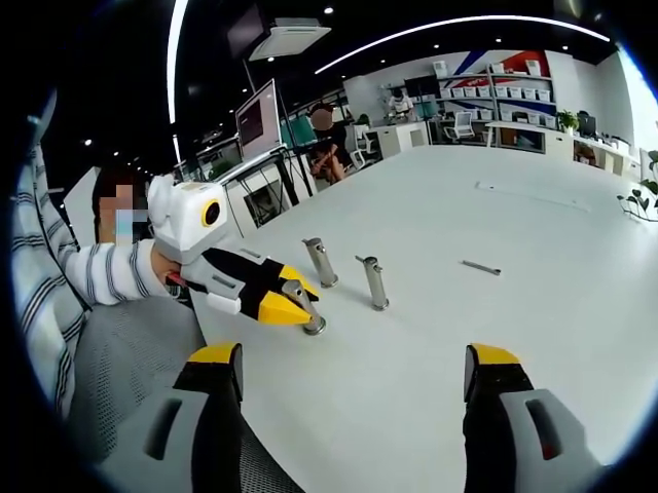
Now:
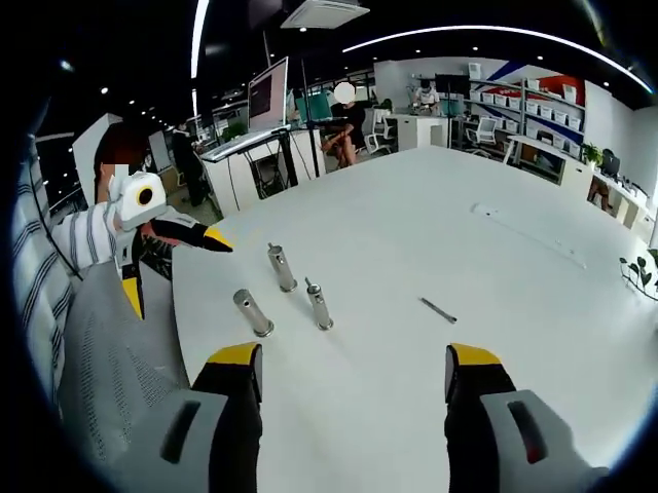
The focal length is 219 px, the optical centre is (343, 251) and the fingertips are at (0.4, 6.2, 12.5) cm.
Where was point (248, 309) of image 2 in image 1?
[301, 300]
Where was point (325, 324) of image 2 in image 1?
[381, 303]
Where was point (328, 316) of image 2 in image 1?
[384, 296]
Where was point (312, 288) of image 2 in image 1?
[368, 258]
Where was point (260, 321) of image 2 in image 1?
[313, 318]
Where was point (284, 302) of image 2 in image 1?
[330, 295]
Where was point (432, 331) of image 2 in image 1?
[483, 285]
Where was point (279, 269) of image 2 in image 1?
[319, 263]
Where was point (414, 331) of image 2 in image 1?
[467, 289]
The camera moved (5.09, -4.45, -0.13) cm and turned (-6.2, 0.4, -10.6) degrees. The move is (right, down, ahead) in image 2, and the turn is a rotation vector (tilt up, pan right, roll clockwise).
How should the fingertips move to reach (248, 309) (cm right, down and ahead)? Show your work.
In image 1: (301, 300)
Lens distortion: too large to triangulate
Depth ≈ 20.2 cm
Right of the camera ≈ -9.6 cm
Down from the camera ≈ 5.9 cm
From the fingertips = (right, down, depth) - fingertips = (-9.6, 5.9, 20.2) - (0.4, 6.2, 12.5) = (-10.0, -0.3, 7.7) cm
Is that point where the fingertips would close? no
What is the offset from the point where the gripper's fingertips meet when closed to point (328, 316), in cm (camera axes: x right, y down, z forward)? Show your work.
In image 1: (384, 296)
Lens distortion: small
Without the rotation = (384, 296) rotated by (6.2, -0.4, 10.6) degrees = (375, 278)
Disparity in x = 375 - 328 = 47 px
Pixels from centre = 375 - 343 = 32 px
Depth = (focal length × move right - pixels from centre × move ahead) / disparity = (219 × 5.09 - 32 × (-0.13)) / 47 = (1114.71 - (-4.16)) / 47 = 1118.87 / 47 = 23.8 cm
Right of the camera ≈ -1.6 cm
Down from the camera ≈ 7.4 cm
From the fingertips = (right, down, depth) - fingertips = (-1.6, 7.4, 23.8) - (0.4, 6.2, 12.5) = (-2.0, 1.2, 11.3) cm
Is that point where the fingertips would close? no
